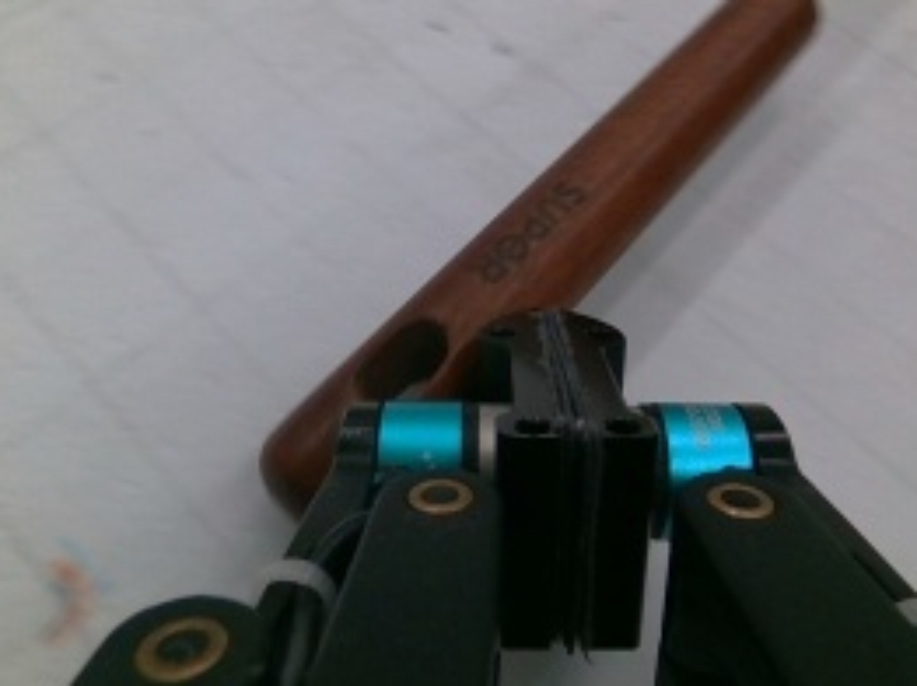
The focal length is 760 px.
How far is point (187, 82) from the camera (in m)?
0.144
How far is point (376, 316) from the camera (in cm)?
12.4
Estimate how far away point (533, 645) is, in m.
0.079
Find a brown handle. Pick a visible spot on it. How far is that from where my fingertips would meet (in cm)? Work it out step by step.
Where the fingertips would meet: pixel (537, 389), depth ≈ 11.4 cm
Brown handle: pixel (537, 260), depth ≈ 9.8 cm
Forward = object depth - fingertip depth = 9.8 - 11.4 = -1.6 cm
Right of the fingertips ≈ -0.1 cm
Down from the fingertips ≈ -1.8 cm
Distance = √(forward² + right² + down²) = √((-1.6)² + (-0.1)² + (-1.8)²) = 2.4 cm
